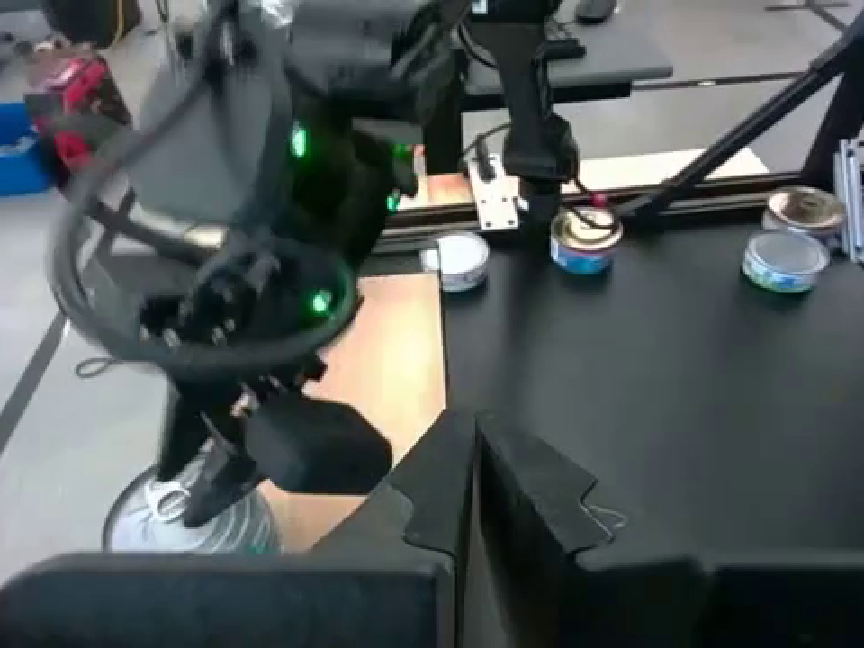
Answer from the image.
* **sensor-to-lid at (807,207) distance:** 0.715 m
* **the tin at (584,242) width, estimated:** 0.080 m
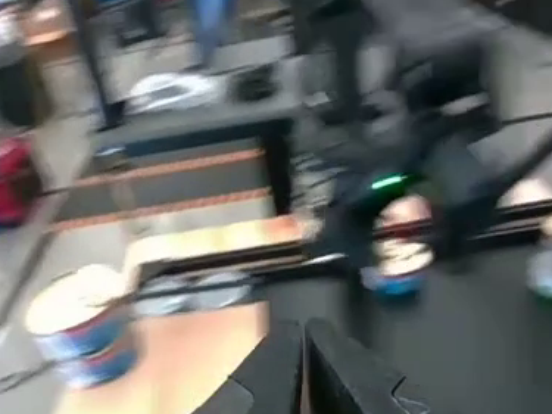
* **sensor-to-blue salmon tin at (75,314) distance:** 0.426 m
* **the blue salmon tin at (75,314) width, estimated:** 0.084 m
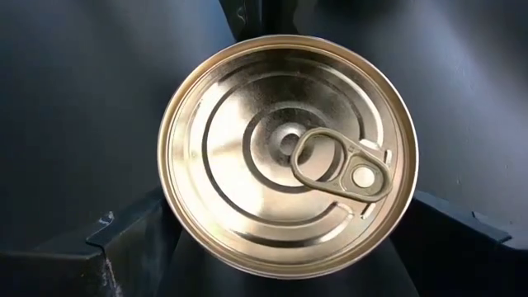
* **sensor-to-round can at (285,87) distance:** 0.090 m
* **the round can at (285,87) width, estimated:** 0.076 m
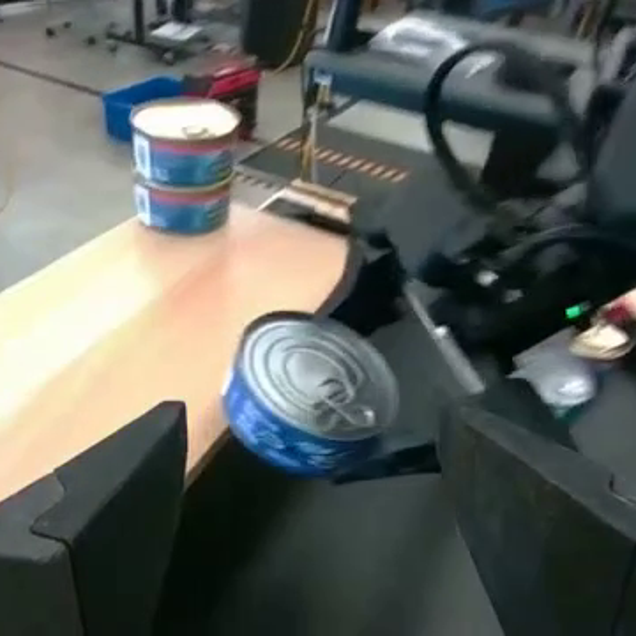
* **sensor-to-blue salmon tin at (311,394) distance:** 0.275 m
